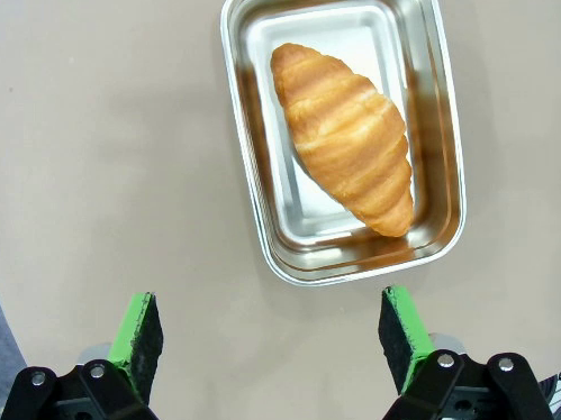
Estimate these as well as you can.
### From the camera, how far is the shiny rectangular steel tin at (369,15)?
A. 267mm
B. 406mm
A

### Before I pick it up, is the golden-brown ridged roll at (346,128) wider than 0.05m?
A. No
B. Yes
B

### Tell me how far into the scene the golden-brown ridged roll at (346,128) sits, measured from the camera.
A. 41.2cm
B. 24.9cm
B

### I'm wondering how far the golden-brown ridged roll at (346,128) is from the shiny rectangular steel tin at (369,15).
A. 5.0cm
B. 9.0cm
B

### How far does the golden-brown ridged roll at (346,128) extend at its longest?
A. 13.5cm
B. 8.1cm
A

